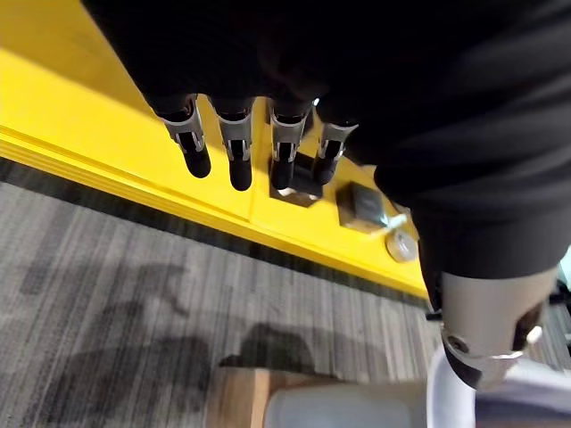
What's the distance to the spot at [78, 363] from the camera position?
46.5 centimetres
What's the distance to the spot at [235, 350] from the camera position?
61.5 centimetres
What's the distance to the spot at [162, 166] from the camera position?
45.6 centimetres
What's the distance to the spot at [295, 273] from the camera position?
78.4 centimetres
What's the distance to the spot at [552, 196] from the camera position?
5.7 centimetres
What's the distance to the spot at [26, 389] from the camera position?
41.9 centimetres
